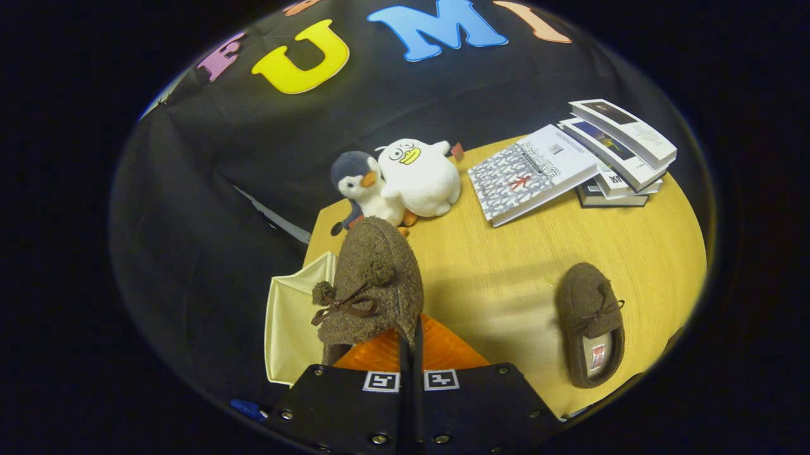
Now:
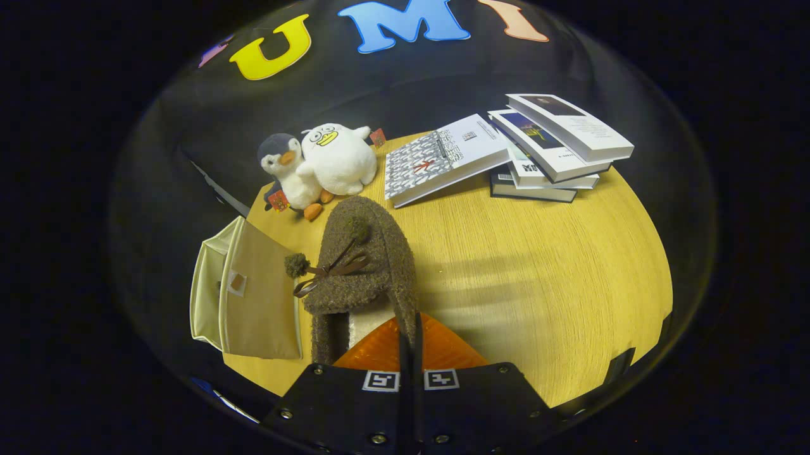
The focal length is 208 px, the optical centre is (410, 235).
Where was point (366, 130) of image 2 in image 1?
[445, 145]
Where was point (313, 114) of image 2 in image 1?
[372, 129]
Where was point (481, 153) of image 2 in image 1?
[576, 167]
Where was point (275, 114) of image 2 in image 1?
[326, 132]
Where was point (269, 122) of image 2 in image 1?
[321, 139]
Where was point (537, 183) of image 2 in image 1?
[622, 193]
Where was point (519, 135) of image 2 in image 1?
[598, 146]
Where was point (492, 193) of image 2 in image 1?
[582, 204]
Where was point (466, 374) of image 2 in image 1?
on the gripper
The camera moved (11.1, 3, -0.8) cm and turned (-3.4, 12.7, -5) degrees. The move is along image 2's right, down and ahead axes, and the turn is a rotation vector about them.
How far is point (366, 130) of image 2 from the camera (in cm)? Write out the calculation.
Same point in image 1: (445, 145)
Lens distortion: too large to triangulate
Depth ≈ 41.8 cm
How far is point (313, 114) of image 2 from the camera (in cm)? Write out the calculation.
Same point in image 1: (372, 129)
Lens distortion: too large to triangulate
Depth ≈ 53.5 cm
